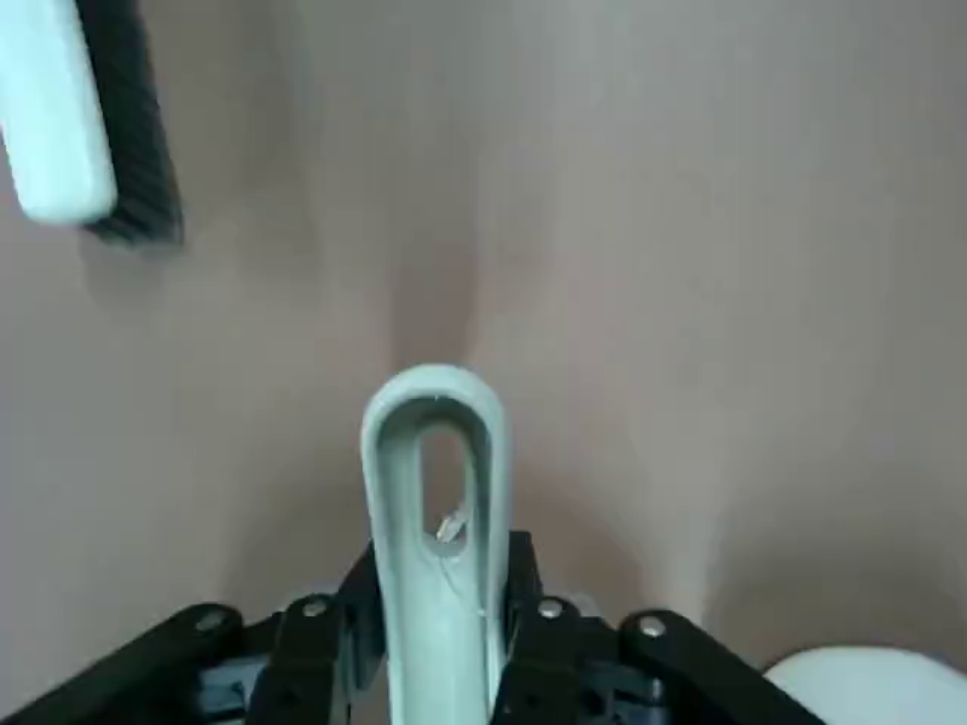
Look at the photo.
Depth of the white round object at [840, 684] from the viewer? The white round object at [840, 684] sits about 28.3 centimetres away.
